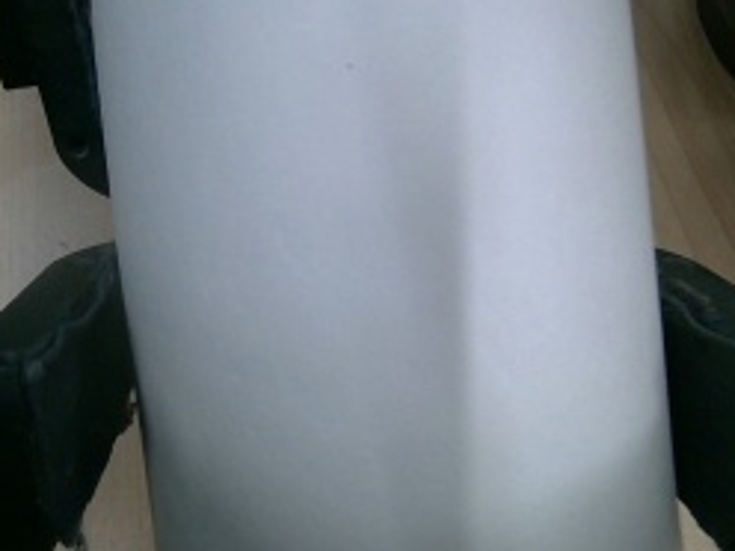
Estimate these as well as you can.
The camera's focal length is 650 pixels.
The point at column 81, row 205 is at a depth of 17.9 centimeters.
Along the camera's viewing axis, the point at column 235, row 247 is 6.2 centimeters out.
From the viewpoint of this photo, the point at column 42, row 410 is 6.3 centimeters away.
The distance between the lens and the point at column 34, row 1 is 7.5 centimeters.
